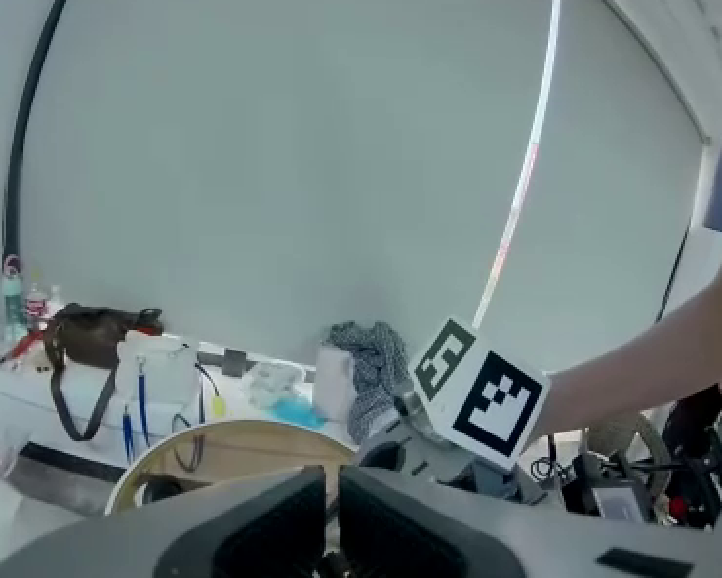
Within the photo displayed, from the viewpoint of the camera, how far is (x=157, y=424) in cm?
66.2

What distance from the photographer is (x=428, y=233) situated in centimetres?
95.5

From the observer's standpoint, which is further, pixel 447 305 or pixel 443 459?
pixel 447 305

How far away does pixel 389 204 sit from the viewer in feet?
2.951

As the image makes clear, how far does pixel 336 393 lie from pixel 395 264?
0.447 meters

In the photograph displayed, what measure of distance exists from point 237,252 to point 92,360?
58.0 cm

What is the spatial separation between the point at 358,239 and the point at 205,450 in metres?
0.783

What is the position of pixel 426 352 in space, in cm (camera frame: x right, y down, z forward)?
(5.5, 5.2, 24.0)

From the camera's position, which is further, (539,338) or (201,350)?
(539,338)

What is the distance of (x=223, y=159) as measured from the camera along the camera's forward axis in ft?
2.464

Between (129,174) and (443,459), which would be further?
(129,174)

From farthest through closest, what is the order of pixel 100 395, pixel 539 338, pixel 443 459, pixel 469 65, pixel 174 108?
pixel 539 338, pixel 469 65, pixel 174 108, pixel 100 395, pixel 443 459

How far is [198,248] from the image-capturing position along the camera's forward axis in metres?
0.787

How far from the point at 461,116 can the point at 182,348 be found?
3.594 ft

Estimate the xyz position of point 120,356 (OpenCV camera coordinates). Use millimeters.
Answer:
(-630, 167, 613)

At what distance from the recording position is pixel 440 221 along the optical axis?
3.137ft

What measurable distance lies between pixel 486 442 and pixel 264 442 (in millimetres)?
792

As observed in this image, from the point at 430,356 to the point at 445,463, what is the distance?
8.2 cm

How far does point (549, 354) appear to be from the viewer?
1256 millimetres

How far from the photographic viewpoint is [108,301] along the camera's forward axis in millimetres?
740

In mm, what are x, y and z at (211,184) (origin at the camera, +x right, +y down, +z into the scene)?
(-415, -305, 758)

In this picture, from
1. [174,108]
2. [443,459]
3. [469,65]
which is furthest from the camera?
[469,65]

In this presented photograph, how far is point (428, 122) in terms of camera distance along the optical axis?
870 mm
